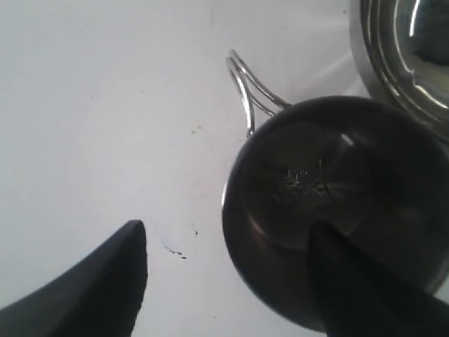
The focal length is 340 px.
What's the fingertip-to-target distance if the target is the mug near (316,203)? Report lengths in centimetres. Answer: 9.1 cm.
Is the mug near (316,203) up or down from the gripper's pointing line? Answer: Down.
